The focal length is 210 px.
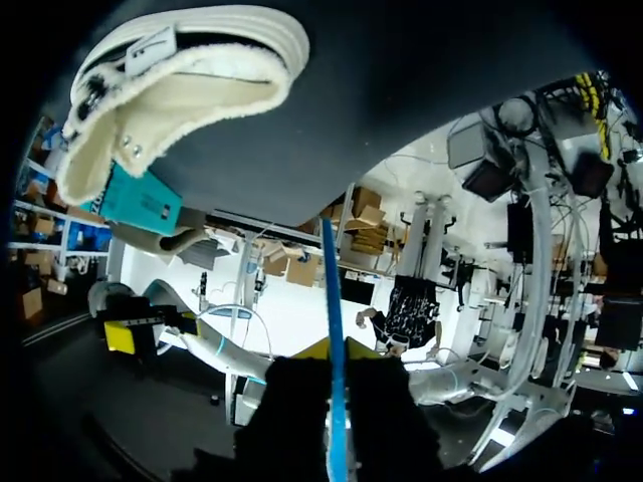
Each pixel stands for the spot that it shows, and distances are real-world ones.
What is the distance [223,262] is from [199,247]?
46.8 cm

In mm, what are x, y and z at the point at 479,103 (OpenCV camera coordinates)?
(108, -115, 97)

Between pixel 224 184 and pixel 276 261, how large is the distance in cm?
146.4

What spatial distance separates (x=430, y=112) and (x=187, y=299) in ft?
12.580

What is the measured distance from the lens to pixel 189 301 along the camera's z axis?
287.3 centimetres

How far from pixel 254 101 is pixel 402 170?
152.5cm

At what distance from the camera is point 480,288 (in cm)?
356.1

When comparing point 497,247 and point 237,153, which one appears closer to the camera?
point 237,153

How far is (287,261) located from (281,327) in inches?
74.67

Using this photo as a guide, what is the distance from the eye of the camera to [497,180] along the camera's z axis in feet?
2.207

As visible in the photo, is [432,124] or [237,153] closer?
[432,124]

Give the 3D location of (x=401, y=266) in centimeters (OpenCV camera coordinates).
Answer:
(55.4, 8.0, 169.7)

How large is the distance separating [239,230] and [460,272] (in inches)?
141.17

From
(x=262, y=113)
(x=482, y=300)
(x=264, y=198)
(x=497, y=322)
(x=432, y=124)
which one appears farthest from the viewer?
(x=482, y=300)

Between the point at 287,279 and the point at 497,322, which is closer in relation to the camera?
the point at 287,279

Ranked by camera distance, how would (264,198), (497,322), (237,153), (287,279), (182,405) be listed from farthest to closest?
(497,322) → (182,405) → (287,279) → (264,198) → (237,153)

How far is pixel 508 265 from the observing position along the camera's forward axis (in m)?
3.006

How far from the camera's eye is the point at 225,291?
3.004 meters

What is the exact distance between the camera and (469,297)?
11.514ft

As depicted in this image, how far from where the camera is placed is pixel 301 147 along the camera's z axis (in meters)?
0.230

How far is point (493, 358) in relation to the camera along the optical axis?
2912mm

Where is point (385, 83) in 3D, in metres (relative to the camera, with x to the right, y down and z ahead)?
(0.037, -0.128, 0.114)

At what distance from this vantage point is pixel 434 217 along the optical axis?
171.1cm
